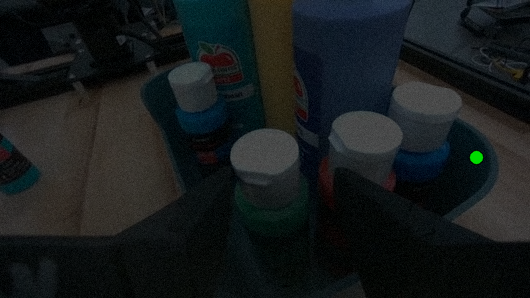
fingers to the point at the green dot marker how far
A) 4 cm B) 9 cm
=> B
